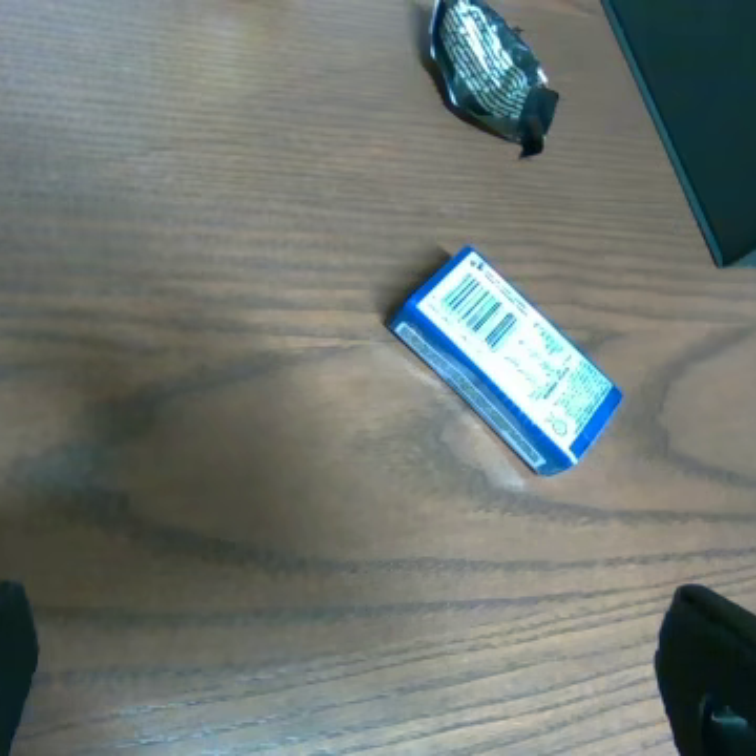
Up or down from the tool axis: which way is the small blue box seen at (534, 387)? Down
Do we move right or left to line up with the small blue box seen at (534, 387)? Right
